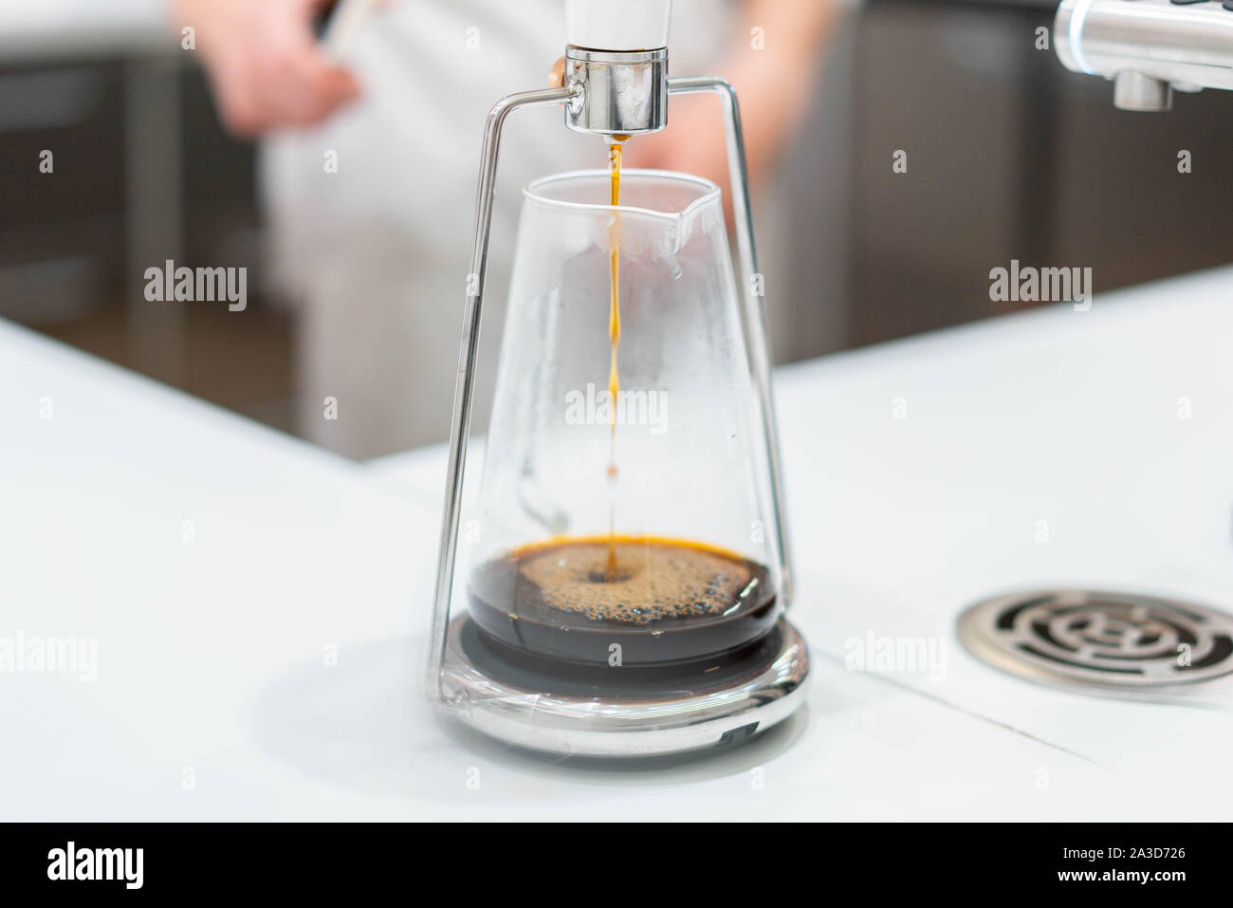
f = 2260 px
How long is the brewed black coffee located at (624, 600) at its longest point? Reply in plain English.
The actual length of the brewed black coffee located at (624, 600) is close to 10.6 cm.
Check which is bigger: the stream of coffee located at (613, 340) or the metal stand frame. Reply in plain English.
If the stream of coffee located at (613, 340) and the metal stand frame were placed side by side, the bigger would be the metal stand frame.
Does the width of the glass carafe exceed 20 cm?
No.
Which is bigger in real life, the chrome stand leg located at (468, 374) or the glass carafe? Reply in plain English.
When sizing up the chrome stand leg located at (468, 374) and the glass carafe, the larger one is the chrome stand leg.
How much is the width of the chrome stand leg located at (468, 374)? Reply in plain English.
The real width of the chrome stand leg located at (468, 374) is roughly 0.5 cm.
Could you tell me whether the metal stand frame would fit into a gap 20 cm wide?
Yes.
